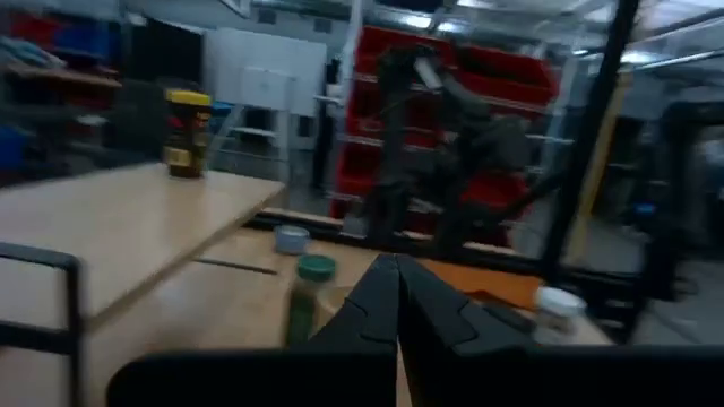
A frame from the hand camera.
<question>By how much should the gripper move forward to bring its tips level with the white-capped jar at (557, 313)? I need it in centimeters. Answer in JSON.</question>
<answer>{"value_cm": 23}</answer>
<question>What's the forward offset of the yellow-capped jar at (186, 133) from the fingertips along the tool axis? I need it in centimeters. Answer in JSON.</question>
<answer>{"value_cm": 37}</answer>
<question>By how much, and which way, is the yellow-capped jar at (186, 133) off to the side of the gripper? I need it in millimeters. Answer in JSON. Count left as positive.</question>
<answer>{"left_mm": 240}</answer>
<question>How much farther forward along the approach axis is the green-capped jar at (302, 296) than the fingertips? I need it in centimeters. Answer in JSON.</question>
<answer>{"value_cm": 23}</answer>
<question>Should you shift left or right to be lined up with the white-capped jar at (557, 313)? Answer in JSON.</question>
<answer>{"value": "right"}</answer>
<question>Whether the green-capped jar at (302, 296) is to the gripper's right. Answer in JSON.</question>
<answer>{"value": false}</answer>
